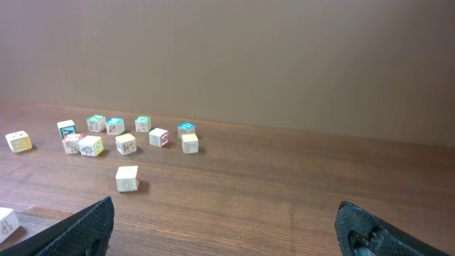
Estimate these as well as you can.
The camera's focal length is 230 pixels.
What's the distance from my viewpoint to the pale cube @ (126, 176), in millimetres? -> About 359 millimetres.
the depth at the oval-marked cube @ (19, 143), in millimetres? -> 454 millimetres or so.
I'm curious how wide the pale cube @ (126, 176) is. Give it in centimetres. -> 3.4 centimetres or so.
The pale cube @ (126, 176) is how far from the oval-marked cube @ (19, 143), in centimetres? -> I get 27.6 centimetres.
